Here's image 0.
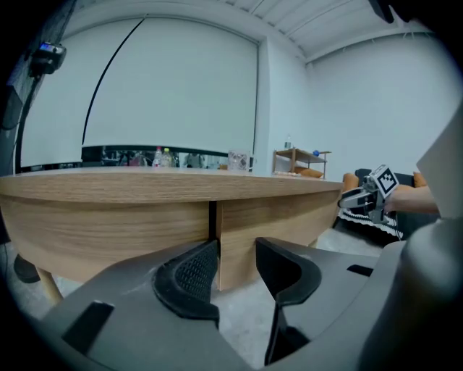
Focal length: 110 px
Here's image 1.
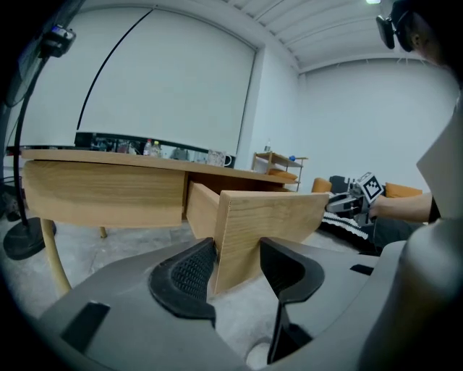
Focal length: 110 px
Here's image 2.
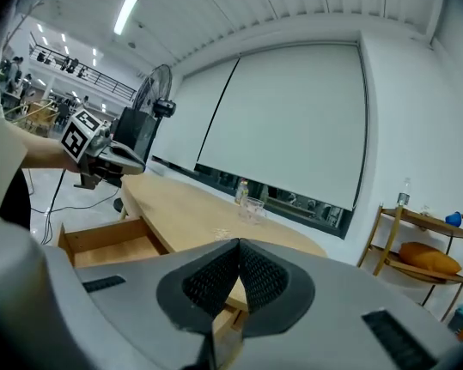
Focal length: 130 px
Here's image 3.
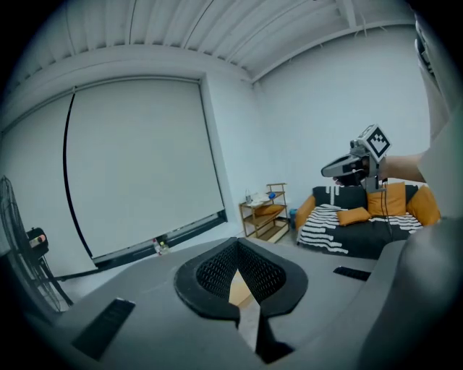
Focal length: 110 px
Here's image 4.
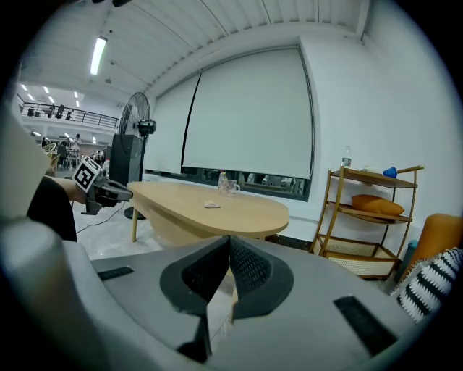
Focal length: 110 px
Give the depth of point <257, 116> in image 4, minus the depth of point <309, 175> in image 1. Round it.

-37 centimetres

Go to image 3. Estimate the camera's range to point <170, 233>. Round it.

123 centimetres

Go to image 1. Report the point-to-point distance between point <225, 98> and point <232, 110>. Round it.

17 centimetres

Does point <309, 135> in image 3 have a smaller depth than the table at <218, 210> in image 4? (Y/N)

N

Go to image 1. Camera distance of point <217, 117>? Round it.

110 centimetres

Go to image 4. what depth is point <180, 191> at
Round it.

57 centimetres

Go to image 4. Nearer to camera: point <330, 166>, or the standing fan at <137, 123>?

point <330, 166>

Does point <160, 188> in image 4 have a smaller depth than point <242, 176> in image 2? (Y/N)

Y

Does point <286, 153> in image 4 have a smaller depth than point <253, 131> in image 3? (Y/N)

Y

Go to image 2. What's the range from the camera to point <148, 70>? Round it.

263 centimetres

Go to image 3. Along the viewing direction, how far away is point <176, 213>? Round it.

112 centimetres

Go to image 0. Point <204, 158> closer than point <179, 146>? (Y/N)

N

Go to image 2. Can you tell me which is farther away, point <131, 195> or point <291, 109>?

point <291, 109>

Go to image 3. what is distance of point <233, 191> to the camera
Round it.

134 centimetres

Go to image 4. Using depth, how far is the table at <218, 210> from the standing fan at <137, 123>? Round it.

143 centimetres

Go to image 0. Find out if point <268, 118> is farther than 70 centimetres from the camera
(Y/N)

Y

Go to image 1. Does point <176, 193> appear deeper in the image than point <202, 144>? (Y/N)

N

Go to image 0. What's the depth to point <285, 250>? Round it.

7 centimetres

